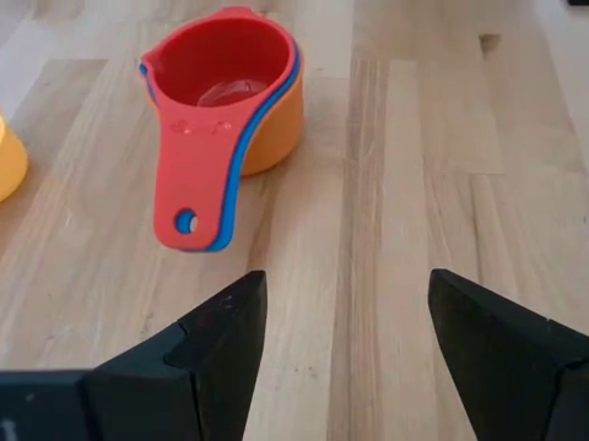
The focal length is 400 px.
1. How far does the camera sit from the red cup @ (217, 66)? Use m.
Roughly 0.243 meters.
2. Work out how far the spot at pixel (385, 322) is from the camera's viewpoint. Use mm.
I'd estimate 188 millimeters.
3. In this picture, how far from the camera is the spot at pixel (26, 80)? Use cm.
It's about 30.8 centimeters away.
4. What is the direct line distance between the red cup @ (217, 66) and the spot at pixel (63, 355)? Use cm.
17.8 centimeters or so.
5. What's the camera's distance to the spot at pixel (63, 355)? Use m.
About 0.195 meters from the camera.
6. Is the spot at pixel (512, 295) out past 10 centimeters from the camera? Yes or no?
yes
